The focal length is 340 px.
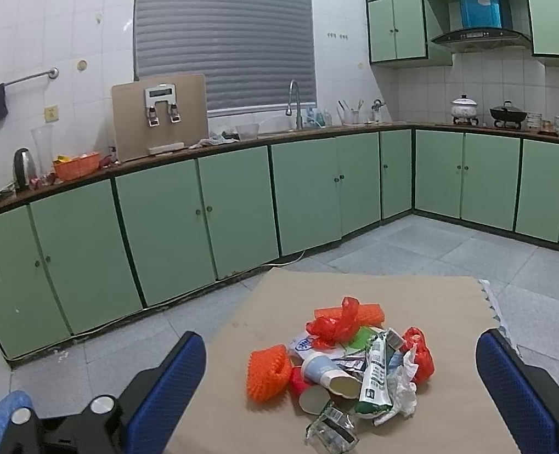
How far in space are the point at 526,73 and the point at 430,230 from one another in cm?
156.0

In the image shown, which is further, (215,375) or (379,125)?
(379,125)

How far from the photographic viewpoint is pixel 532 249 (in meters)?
1.781

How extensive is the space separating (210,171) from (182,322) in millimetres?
768

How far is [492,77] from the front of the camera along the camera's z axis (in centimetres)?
220.0

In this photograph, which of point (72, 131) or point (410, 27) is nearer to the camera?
point (72, 131)

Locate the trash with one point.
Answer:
(346, 368)

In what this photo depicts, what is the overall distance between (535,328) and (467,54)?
7.831ft

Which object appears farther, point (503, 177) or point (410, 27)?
point (410, 27)

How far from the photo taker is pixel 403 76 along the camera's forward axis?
2.955 m

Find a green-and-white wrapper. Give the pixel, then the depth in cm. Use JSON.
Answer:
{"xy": [375, 373], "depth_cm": 41.5}

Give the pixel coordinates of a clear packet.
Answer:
[333,431]

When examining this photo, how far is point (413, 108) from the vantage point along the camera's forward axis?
296.7 centimetres

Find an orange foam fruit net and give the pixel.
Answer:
[268, 373]

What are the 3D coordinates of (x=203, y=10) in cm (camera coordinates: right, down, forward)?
(-58.4, -145.3, 190.9)

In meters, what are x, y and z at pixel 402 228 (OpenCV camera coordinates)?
(0.933, 0.013, 2.445)

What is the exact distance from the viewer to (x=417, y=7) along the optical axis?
2.174m

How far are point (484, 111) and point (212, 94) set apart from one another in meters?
2.197

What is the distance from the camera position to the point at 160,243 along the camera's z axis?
1.633 meters

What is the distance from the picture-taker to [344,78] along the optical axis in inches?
105.54

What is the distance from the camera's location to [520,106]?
81.43 inches
